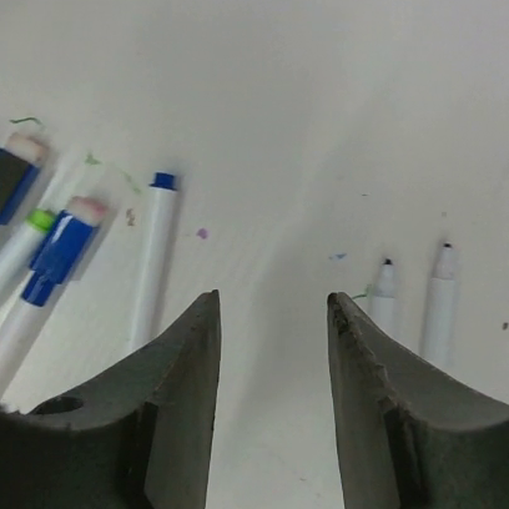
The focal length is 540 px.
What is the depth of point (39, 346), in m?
0.19
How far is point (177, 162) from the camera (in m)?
0.20
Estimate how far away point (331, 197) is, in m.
0.21
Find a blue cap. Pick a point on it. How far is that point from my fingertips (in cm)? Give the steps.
Where the fingertips would meet: at (273, 303), depth ≈ 15.0 cm
Blue cap: at (66, 240), depth ≈ 18.1 cm
Ahead = object depth - fingertip depth = 18.1 - 15.0 = 3.1 cm
Right of the fingertips ≈ -7.0 cm
Down from the fingertips ≈ -1.8 cm
Straight-line distance = √(ahead² + right² + down²) = √(3.1² + (-7.0)² + (-1.8)²) = 7.9 cm
